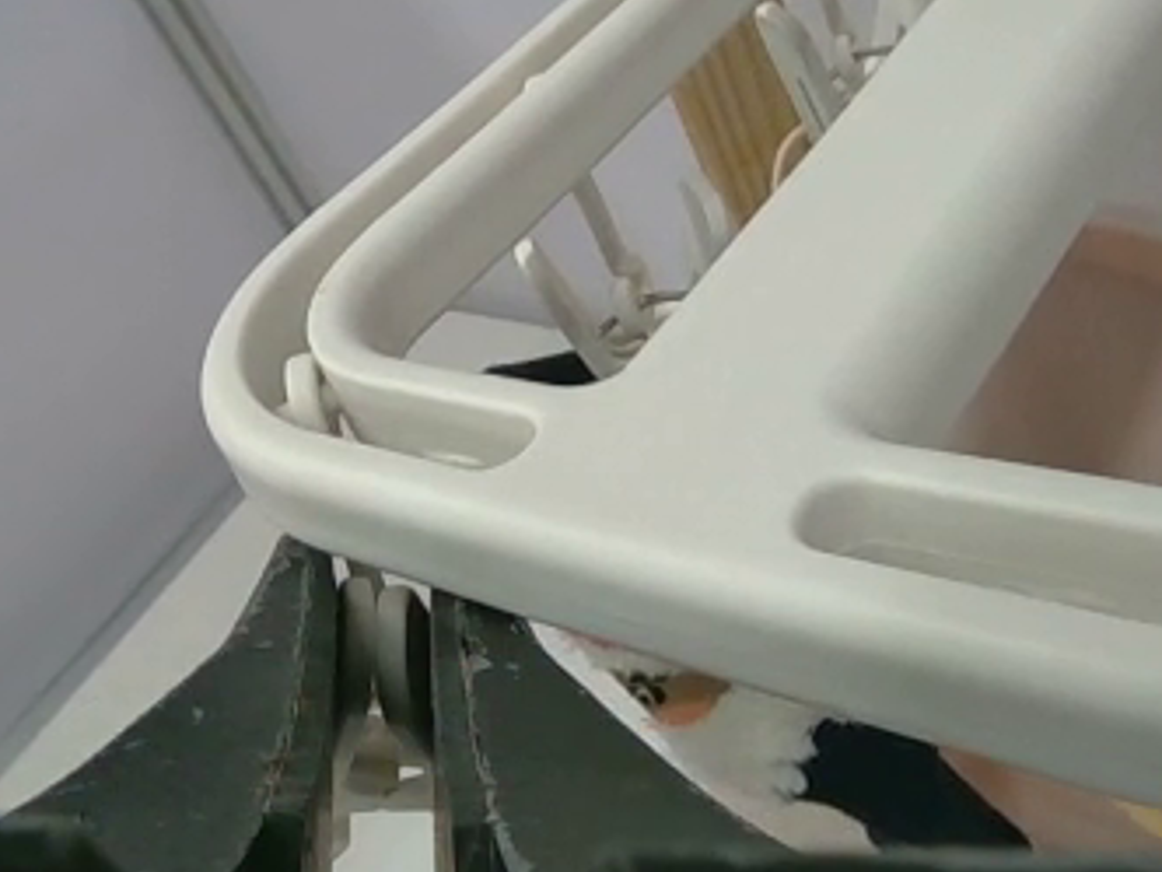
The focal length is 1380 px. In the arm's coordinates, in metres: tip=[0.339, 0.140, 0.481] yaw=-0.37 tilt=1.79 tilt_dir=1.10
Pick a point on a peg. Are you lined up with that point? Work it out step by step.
Peg: at (372, 747)
Where the gripper would land if lowered straight down: (395, 558)
Error right in the picture ≈ -0.003 m
Error up in the picture ≈ -0.024 m
Picture right, in the arm's axes = (cos(yaw), sin(yaw)) = (cos(-0.37), sin(-0.37)) = (0.932, -0.362)
Picture up, in the arm's axes = (-sin(yaw), cos(yaw)) = (0.362, 0.932)
Move = error right × picture right + error up × picture up = -0.003 × (0.932, -0.362) + (-0.024) × (0.362, 0.932) = (-0.011, -0.021) m
New position = tip + move = (0.339, 0.140) + (-0.011, -0.021) = (0.328, 0.119) m
Distance to move = √((-0.011)² + (-0.021)²) = 0.024 m
Lined up (within 0.02 m)? 0.024 ≥ 0.02, so no
